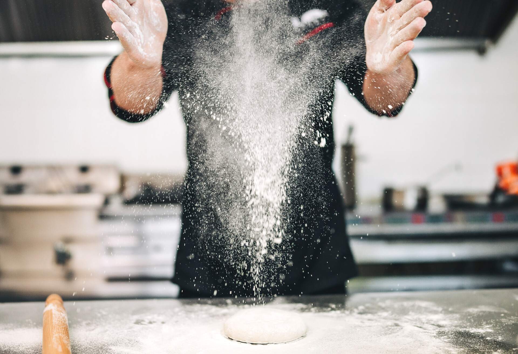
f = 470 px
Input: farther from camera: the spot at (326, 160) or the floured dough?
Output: the spot at (326, 160)
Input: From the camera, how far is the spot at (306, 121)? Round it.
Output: around 4 feet
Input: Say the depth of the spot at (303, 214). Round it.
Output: around 4 feet
